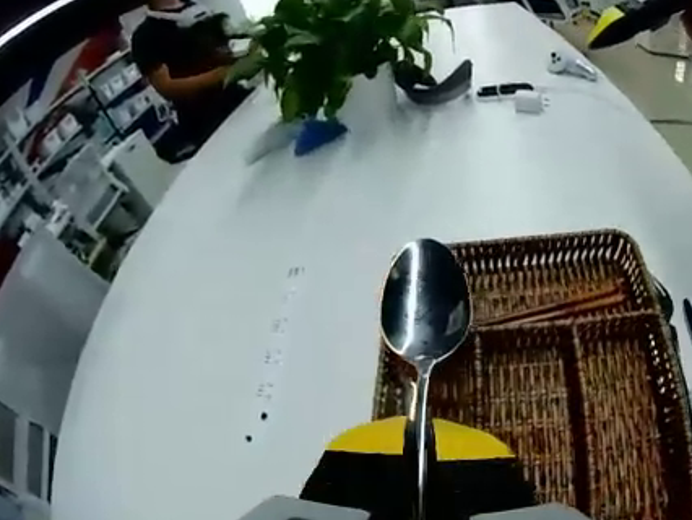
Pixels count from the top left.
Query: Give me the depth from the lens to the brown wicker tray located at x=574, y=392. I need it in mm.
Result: The distance between the lens and the brown wicker tray located at x=574, y=392 is 221 millimeters.
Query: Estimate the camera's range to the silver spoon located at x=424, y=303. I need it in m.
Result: The silver spoon located at x=424, y=303 has a depth from the camera of 0.14 meters.
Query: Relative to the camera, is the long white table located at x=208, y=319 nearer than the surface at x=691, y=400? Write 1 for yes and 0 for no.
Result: 0
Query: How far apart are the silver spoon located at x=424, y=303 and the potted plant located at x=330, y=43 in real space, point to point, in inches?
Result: Straight-line distance, the silver spoon located at x=424, y=303 to the potted plant located at x=330, y=43: 20 inches.
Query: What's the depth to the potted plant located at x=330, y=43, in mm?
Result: From where the picture was taken, the potted plant located at x=330, y=43 is about 473 millimeters away.
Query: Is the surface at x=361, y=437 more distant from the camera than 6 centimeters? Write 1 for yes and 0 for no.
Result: 1
